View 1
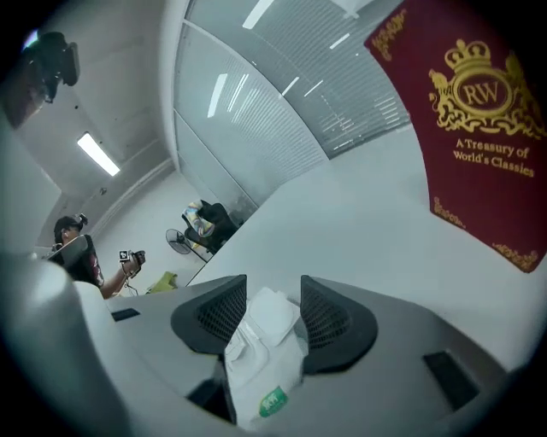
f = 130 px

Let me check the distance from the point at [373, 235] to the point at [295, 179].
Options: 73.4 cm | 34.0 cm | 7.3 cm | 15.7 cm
73.4 cm
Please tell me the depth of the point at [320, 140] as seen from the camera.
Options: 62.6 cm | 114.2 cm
62.6 cm
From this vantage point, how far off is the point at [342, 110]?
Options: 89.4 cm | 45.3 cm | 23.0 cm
45.3 cm
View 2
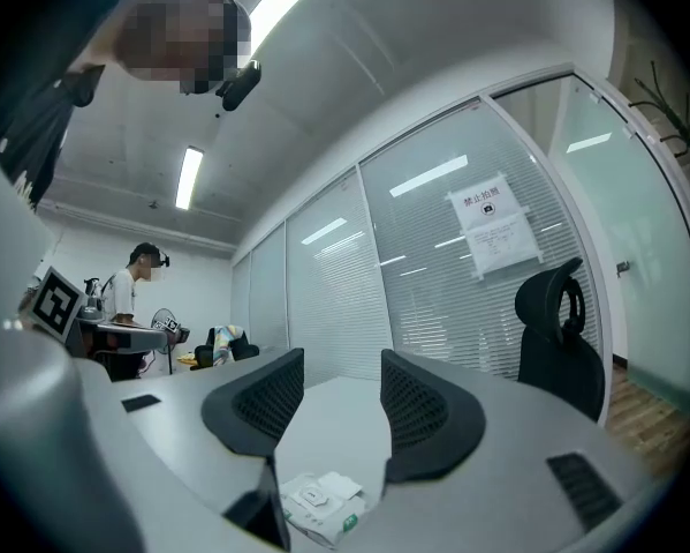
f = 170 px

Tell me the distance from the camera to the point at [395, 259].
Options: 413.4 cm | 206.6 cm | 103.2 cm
103.2 cm
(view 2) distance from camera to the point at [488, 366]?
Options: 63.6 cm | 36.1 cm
63.6 cm
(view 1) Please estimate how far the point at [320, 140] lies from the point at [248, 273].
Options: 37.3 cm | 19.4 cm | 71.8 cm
71.8 cm
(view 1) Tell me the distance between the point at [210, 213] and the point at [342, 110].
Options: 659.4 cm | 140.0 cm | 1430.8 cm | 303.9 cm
140.0 cm
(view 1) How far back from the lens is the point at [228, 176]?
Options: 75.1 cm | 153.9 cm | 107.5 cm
153.9 cm
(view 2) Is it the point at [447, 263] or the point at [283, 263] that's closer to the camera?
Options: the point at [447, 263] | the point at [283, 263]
the point at [447, 263]
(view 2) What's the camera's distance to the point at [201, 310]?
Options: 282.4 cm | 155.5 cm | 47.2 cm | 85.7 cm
282.4 cm
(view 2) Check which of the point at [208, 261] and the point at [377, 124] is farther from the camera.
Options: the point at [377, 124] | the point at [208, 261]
the point at [208, 261]
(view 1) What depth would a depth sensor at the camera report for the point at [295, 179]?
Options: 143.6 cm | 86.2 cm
86.2 cm
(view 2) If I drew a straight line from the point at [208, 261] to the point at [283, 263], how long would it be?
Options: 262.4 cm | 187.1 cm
262.4 cm
